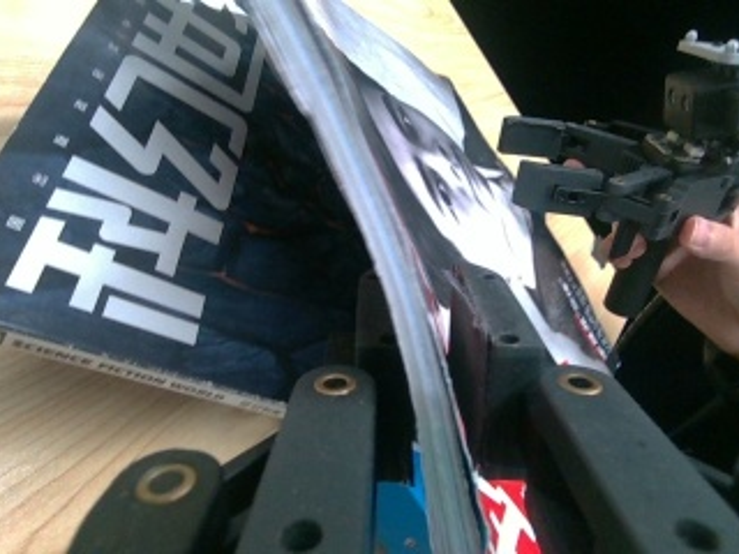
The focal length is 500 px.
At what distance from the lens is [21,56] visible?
7.25 inches

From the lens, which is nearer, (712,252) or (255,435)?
(255,435)

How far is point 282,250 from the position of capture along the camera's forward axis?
0.156 meters

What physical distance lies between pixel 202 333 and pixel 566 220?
0.461 meters

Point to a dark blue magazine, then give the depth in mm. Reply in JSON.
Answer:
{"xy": [148, 220], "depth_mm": 131}

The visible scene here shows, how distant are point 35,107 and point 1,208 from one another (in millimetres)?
31

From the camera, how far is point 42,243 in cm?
11.2

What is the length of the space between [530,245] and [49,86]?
223mm

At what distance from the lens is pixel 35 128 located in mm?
122

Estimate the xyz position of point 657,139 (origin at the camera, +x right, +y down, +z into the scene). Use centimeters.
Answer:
(17.0, -8.1, 29.3)

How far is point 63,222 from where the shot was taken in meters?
0.117

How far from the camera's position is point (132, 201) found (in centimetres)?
13.0

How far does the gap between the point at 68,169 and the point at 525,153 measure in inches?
11.17

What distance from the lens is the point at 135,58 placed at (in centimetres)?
15.1

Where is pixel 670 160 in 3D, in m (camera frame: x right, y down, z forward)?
(0.161, -0.062, 0.265)

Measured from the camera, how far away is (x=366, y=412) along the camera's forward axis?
0.216 ft

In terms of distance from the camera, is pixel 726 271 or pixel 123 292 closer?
pixel 123 292

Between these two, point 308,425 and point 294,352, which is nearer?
point 308,425

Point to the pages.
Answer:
[428,174]
